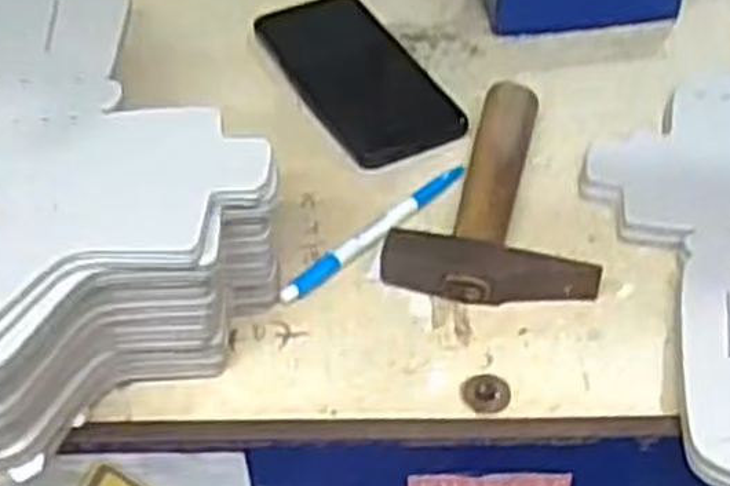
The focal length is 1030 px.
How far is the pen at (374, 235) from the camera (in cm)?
56.5
